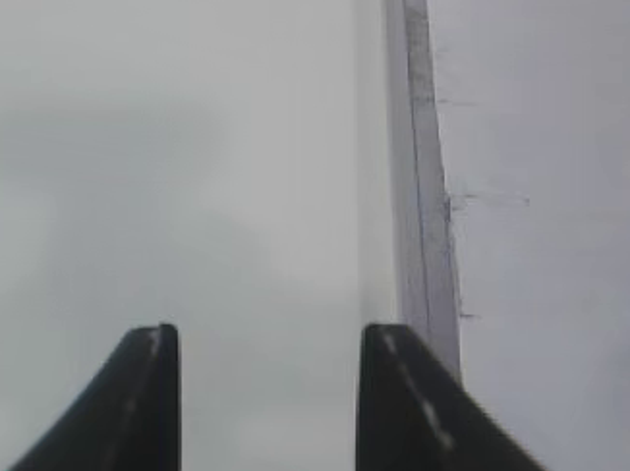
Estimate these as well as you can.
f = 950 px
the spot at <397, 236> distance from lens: 0.376 m
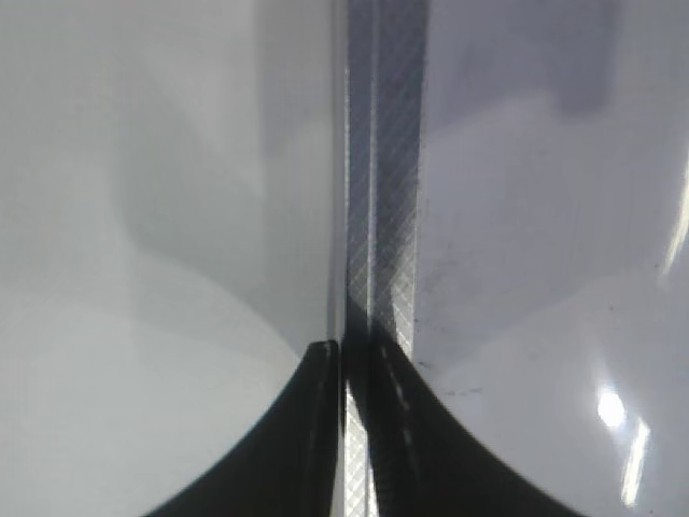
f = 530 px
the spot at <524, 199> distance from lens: 0.116 m
